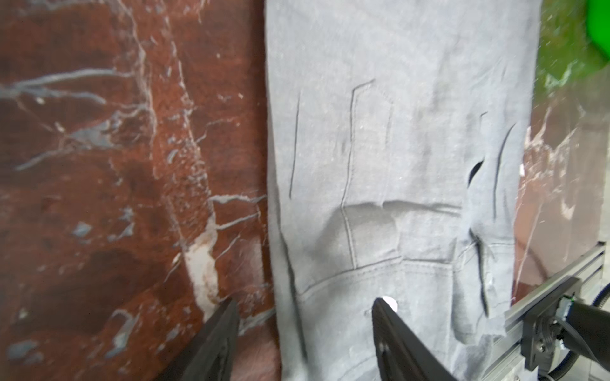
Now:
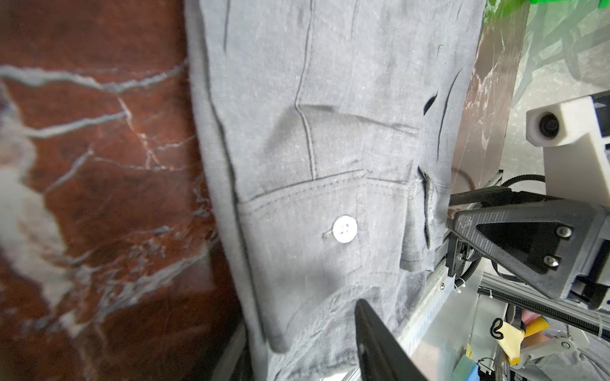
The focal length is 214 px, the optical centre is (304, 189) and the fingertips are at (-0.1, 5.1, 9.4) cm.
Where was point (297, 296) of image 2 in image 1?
[342, 363]
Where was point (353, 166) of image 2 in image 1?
[390, 255]
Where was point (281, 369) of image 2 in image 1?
out of view
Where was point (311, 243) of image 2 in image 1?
[354, 320]
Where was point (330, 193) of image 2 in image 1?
[369, 279]
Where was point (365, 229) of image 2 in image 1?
[406, 308]
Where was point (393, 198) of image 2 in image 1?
[436, 277]
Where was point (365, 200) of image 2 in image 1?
[404, 282]
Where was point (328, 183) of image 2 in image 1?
[367, 271]
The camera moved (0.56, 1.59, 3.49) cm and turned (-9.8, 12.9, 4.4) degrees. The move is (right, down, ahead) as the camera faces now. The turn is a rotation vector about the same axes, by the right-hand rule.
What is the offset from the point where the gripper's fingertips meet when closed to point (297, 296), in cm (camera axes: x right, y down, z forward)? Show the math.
Match in image 1: (342, 363)
Lens distortion: small
Without the rotation = (342, 363) rotated by (9.8, -12.9, -4.4) degrees = (302, 305)
Disparity in y = 305 − 296 = 9 px, too small to triangulate
Estimated depth ≈ 8.8 cm
Right of the camera ≈ -0.3 cm
Down from the camera ≈ 4.1 cm
Offset = (right, down, depth) − fingertips = (-0.3, 4.1, 8.8) − (-0.1, 5.1, 9.4) = (-0.2, -1.0, -0.6) cm
If I closed now, would that point be between the fingertips? maybe
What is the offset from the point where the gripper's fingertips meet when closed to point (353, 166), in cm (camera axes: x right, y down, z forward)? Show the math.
Match in image 1: (390, 255)
Lens distortion: small, but non-square pixels can throw off triangulation
Estimated depth ≈ 10.0 cm
Right of the camera = (x − centre x) × depth ÷ focal length = (353 − 304) × 10.0 ÷ 214 = 2.3 cm
Down from the camera = (y − centre y) × depth ÷ focal length = (166 − 189) × 10.0 ÷ 214 = -1.1 cm
Offset = (right, down, depth) − fingertips = (2.3, -1.1, 10.0) − (-0.1, 5.1, 9.4) = (2.4, -6.2, 0.6) cm
If I closed now, would that point be between the fingertips? no
